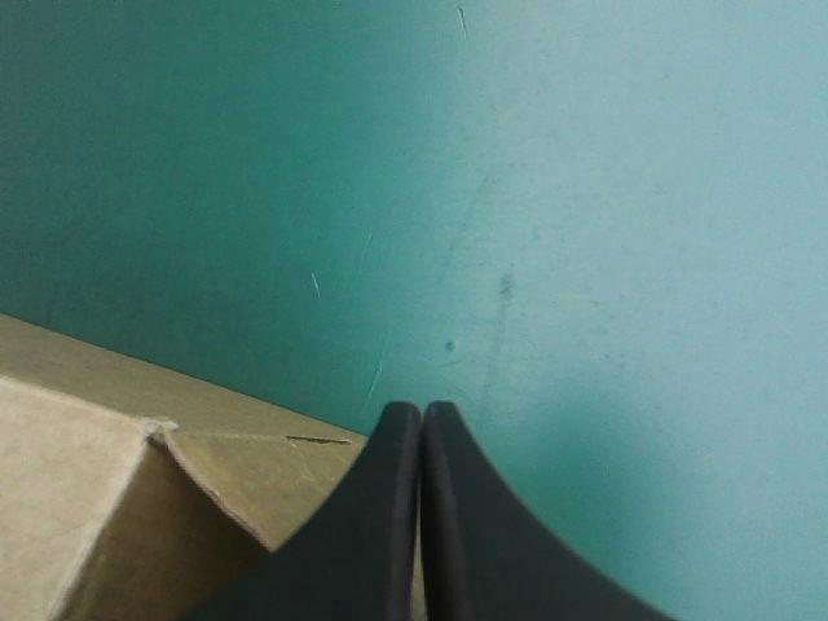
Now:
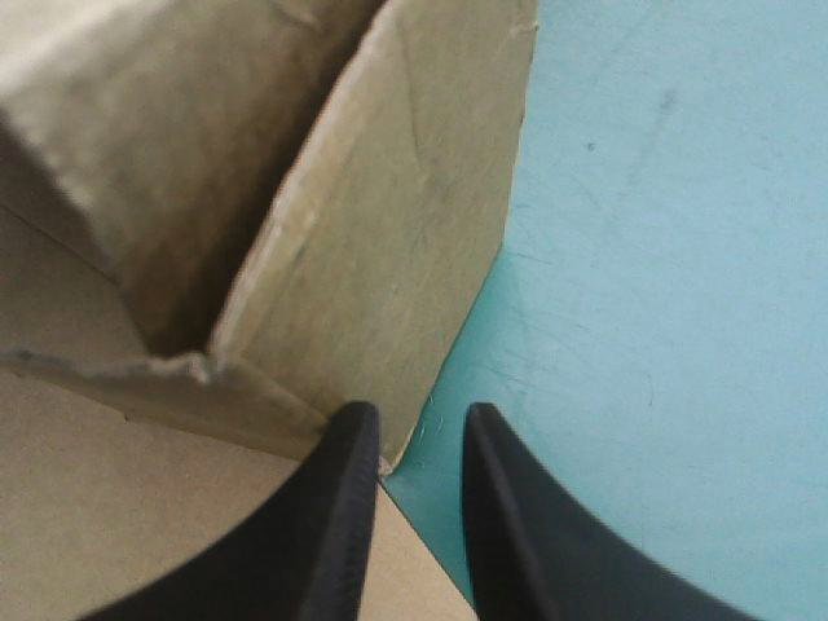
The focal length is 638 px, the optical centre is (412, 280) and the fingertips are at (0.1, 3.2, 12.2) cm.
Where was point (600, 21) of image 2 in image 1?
[432, 222]
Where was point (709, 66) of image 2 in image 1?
[535, 244]
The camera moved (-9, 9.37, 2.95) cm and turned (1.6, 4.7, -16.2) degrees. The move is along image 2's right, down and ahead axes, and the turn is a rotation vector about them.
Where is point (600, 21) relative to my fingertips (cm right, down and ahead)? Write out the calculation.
Same point in image 1: (432, 222)
Lens distortion: small
Corrected for the turn = (432, 222) rotated by (-1.6, -4.7, 16.2) degrees = (393, 240)
Disparity in y = 240 − 21 = 219 px
Pixels from centre = 240 − 280 = -40 px
Depth = (focal length × move down − pixels from centre × move ahead) ÷ disparity = (638 × 9.37 − (-40) × 2.95) ÷ 219 = (5978.06 − (-118)) ÷ 219 = 6096.06 ÷ 219 = 27.8 cm
Right of the camera = (x − centre x) × depth ÷ focal length = (600 − 412) × 27.8 ÷ 638 = 8.2 cm
Down from the camera = (y − centre y) × depth ÷ focal length = (21 − 280) × 27.8 ÷ 638 = -11.3 cm
Offset = (right, down, depth) − fingertips = (8.2, -11.3, 27.8) − (0.1, 3.2, 12.2) = (8.1, -14.5, 15.6) cm
Would the fingertips close on that exact spot? no
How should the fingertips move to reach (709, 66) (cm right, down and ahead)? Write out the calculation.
Same point in image 1: (535, 244)
Lens distortion: small
Corrected for the turn = (535, 244) rotated by (-1.6, -4.7, 16.2) degrees = (485, 290)
Disparity in x = 485 − 709 = -224 px
Pixels from centre = 485 − 412 = 73 px
Depth = (focal length × move right − pixels from centre × move ahead) ÷ disparity = (638 × (-9) − 73 × 2.95) ÷ (-224) = (-5742 − 215.35) ÷ (-224) = -5957.35 ÷ (-224) = 26.6 cm
Right of the camera ≈ 12.2 cm
Down from the camera ≈ -8.8 cm
Offset = (right, down, depth) − fingertips = (12.2, -8.8, 26.6) − (0.1, 3.2, 12.2) = (12.1, -12.0, 14.4) cm
Would the fingertips close on that exact spot? no
